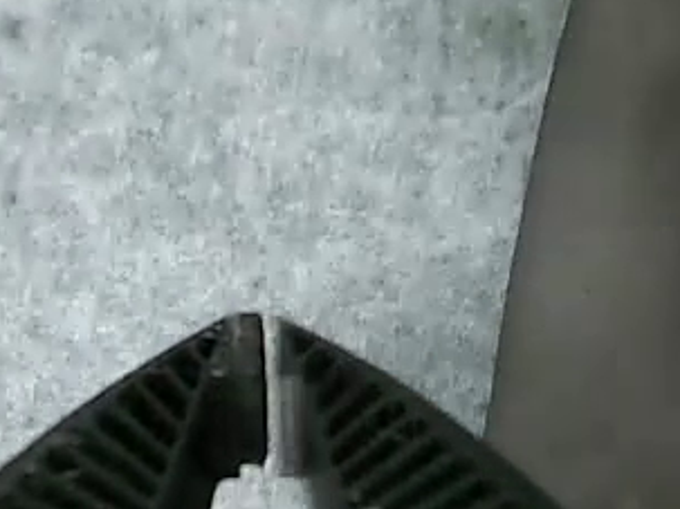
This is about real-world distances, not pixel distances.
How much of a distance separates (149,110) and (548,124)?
64 mm

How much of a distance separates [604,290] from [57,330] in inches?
3.75

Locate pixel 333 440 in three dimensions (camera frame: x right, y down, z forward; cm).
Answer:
(-0.1, 1.8, 10.3)

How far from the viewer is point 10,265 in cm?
17.6

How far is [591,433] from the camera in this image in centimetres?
17.6

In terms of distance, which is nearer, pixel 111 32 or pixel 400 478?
pixel 400 478

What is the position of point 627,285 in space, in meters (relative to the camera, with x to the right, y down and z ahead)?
(0.046, 0.005, 0.168)

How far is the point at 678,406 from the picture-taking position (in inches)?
6.85

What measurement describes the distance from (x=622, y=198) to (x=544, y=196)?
0.48 inches

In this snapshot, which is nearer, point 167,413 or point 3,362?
point 167,413

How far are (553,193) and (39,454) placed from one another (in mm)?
98

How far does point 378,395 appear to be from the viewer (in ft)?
0.362

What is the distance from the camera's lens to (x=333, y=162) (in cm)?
16.7

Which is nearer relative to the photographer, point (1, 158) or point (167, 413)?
point (167, 413)

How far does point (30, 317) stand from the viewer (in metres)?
0.182

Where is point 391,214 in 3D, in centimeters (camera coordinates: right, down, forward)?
(0.9, -0.7, 17.3)

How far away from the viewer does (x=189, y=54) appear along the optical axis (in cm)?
15.7

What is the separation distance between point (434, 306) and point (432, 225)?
0.017 m

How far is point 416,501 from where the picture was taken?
3.74 inches

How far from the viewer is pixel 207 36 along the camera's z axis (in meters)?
0.156
